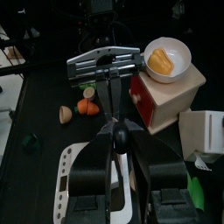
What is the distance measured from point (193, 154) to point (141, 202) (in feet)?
0.954

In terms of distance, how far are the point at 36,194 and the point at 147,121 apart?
0.328 meters

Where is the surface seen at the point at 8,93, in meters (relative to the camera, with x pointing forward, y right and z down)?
(1.428, -1.087, -0.143)

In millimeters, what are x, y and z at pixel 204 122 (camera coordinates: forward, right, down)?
(284, 193, 17)

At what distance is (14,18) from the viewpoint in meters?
0.616

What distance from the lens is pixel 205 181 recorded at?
34.0 cm

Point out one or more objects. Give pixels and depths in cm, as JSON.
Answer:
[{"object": "red box", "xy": [166, 96], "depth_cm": 33.3}, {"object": "white bowl", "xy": [179, 52], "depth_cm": 36.7}]

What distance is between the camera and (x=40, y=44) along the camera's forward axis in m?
0.677

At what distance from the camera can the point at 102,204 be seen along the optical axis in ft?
0.228

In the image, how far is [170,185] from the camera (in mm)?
71

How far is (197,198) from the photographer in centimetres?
31.8

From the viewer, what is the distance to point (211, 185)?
0.334 m

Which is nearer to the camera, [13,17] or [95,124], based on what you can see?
[95,124]

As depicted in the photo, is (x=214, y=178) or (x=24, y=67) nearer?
(x=214, y=178)

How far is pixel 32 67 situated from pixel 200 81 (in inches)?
23.81

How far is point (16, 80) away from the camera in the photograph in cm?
153.8

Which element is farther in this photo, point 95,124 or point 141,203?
point 95,124

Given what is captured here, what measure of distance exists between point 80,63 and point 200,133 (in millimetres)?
276
